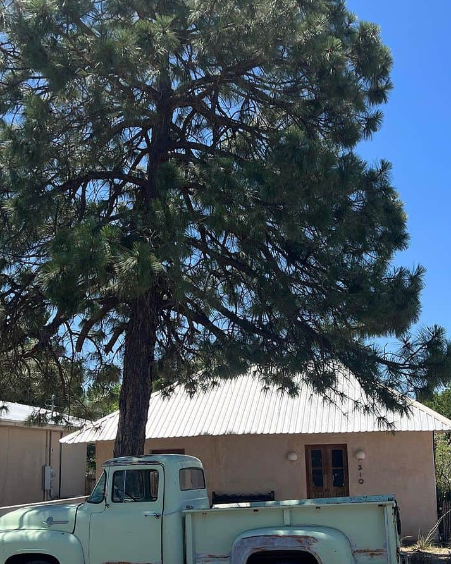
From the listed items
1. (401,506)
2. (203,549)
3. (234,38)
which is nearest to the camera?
(203,549)

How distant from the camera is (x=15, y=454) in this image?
23.2 m

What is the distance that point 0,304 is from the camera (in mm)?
11814

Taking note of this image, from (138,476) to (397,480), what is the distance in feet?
36.1

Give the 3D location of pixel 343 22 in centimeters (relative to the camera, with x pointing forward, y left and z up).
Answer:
(1291, -193, 426)

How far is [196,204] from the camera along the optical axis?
12.1 meters

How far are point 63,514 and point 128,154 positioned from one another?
6.09 metres

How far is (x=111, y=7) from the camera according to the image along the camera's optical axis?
11.8m

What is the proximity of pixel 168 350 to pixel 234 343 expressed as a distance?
275 centimetres

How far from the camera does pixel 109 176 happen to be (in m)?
12.6

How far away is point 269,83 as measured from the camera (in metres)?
12.7

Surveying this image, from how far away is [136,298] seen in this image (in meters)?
12.0

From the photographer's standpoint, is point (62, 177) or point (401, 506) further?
point (401, 506)

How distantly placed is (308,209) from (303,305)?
146 cm

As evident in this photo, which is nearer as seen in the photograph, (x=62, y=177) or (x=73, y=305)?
(x=73, y=305)

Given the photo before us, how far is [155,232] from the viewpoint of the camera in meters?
10.9

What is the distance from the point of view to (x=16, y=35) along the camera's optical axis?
11.0 m

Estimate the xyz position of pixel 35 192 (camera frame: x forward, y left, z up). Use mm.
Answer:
(11153, 2737, 1286)

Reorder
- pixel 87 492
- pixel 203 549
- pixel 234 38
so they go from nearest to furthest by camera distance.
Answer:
pixel 203 549, pixel 234 38, pixel 87 492

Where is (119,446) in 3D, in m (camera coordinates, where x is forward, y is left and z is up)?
(12.76, 1.75, -2.70)

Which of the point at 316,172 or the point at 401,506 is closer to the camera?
the point at 316,172

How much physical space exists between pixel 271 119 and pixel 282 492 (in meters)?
10.4

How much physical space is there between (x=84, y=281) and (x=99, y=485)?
2.68 m
